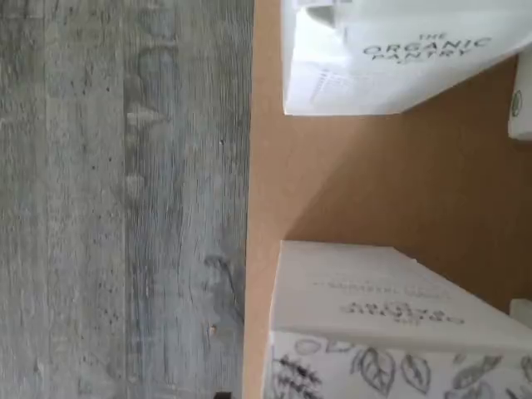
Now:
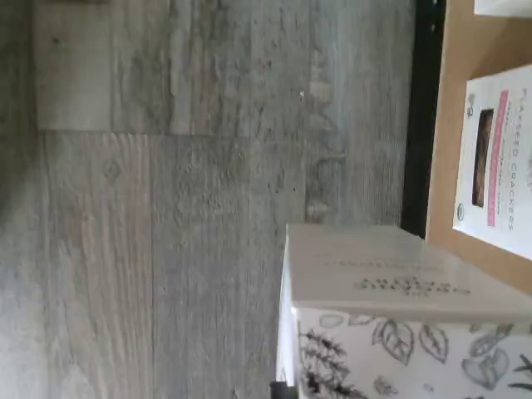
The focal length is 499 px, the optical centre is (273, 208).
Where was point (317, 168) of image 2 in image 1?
[139, 60]
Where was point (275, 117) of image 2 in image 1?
out of view
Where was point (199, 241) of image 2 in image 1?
out of view
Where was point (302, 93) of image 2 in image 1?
out of view
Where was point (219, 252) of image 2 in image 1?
[8, 173]
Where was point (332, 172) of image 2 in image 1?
[160, 66]
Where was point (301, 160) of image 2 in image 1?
[115, 49]
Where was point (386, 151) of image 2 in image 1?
[232, 37]
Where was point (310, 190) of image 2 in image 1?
[130, 90]
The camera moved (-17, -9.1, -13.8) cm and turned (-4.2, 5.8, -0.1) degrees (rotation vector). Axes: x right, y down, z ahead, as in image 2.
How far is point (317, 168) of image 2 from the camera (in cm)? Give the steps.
Same point in image 1: (139, 60)
Lens distortion: small
With the camera's turn undone = (139, 60) rotated by (4.2, -5.8, 0.1) degrees = (79, 13)
Shift in x = 79 − 317 = -238 px
Pixels from centre = 79 − 273 = -194 px
Depth = (focal length × move right − pixels from centre × move ahead) ÷ shift = (499 × (-17) − (-194) × (-13.8)) ÷ (-238) = (-8483 − 2677.2) ÷ (-238) = -11160.2 ÷ (-238) = 46.9 cm
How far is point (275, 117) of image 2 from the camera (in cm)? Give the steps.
Same point in image 1: out of view, so can't triangulate
Depth ≈ 45.9 cm
